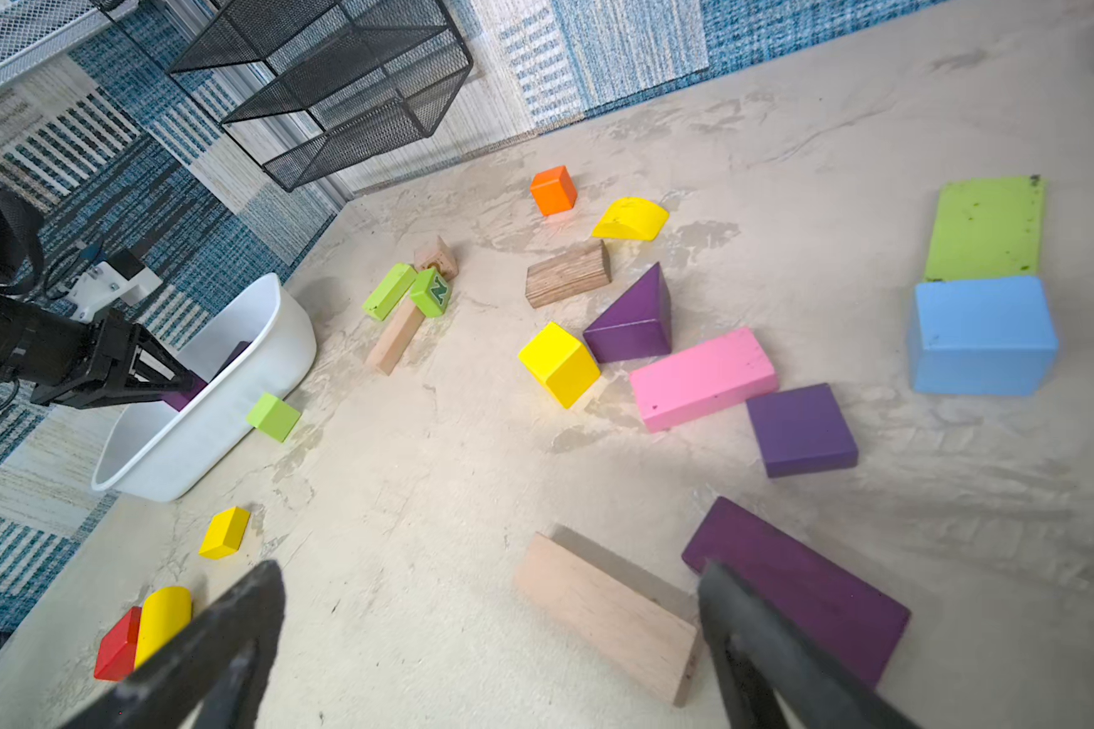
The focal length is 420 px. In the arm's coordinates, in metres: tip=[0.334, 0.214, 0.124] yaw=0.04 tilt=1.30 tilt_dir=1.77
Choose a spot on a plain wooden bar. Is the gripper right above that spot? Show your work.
Plain wooden bar: pixel (607, 618)
Spot straight below the gripper: (628, 676)
Offset right in the picture ~ -0.004 m
Offset up in the picture ~ 0.017 m
Picture right, in the arm's axes = (cos(yaw), sin(yaw)) = (cos(0.04), sin(0.04)) = (0.999, 0.040)
Picture up, in the arm's axes = (-sin(yaw), cos(yaw)) = (-0.040, 0.999)
Move = offset right * picture right + offset up * picture up = -0.004 * (0.999, 0.040) + 0.017 * (-0.040, 0.999) = (-0.005, 0.017) m
Target = tip + move = (0.334, 0.214) + (-0.005, 0.017) = (0.329, 0.231) m
Distance to move = sqrt((-0.005)**2 + 0.017**2) = 0.018 m
Lined up (within 0.02 m)? 0.018 < 0.02, so yes
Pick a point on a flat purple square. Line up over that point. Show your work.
Flat purple square: pixel (802, 430)
Spot straight below the gripper: (628, 676)
Offset right in the picture ~ 0.088 m
Offset up in the picture ~ 0.068 m
Picture right, in the arm's axes = (cos(yaw), sin(yaw)) = (cos(0.04), sin(0.04)) = (0.999, 0.040)
Picture up, in the arm's axes = (-sin(yaw), cos(yaw)) = (-0.040, 0.999)
Move = offset right * picture right + offset up * picture up = 0.088 * (0.999, 0.040) + 0.068 * (-0.040, 0.999) = (0.085, 0.071) m
Target = tip + move = (0.334, 0.214) + (0.085, 0.071) = (0.419, 0.285) m
Distance to move = sqrt(0.085**2 + 0.071**2) = 0.111 m
Lined up before moving (within 0.02 m)? 0.111 >= 0.02, so no
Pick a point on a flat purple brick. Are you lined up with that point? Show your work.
Flat purple brick: pixel (810, 576)
Spot straight below the gripper: (628, 676)
Offset right in the picture ~ 0.068 m
Offset up in the picture ~ 0.020 m
Picture right, in the arm's axes = (cos(yaw), sin(yaw)) = (cos(0.04), sin(0.04)) = (0.999, 0.040)
Picture up, in the arm's axes = (-sin(yaw), cos(yaw)) = (-0.040, 0.999)
Move = offset right * picture right + offset up * picture up = 0.068 * (0.999, 0.040) + 0.020 * (-0.040, 0.999) = (0.067, 0.023) m
Target = tip + move = (0.334, 0.214) + (0.067, 0.023) = (0.401, 0.237) m
Distance to move = sqrt(0.067**2 + 0.023**2) = 0.071 m
Lined up (within 0.02 m)? 0.071 >= 0.02, so no
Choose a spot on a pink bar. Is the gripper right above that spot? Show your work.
Pink bar: pixel (702, 377)
Spot straight below the gripper: (628, 676)
Offset right in the picture ~ 0.061 m
Offset up in the picture ~ 0.104 m
Picture right, in the arm's axes = (cos(yaw), sin(yaw)) = (cos(0.04), sin(0.04)) = (0.999, 0.040)
Picture up, in the arm's axes = (-sin(yaw), cos(yaw)) = (-0.040, 0.999)
Move = offset right * picture right + offset up * picture up = 0.061 * (0.999, 0.040) + 0.104 * (-0.040, 0.999) = (0.057, 0.106) m
Target = tip + move = (0.334, 0.214) + (0.057, 0.106) = (0.391, 0.320) m
Distance to move = sqrt(0.057**2 + 0.106**2) = 0.120 m
Lined up (within 0.02 m)? 0.120 >= 0.02, so no
